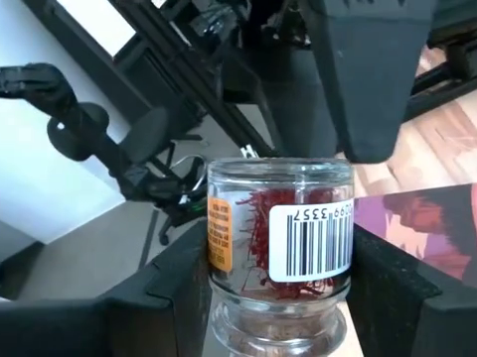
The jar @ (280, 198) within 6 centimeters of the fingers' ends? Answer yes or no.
yes
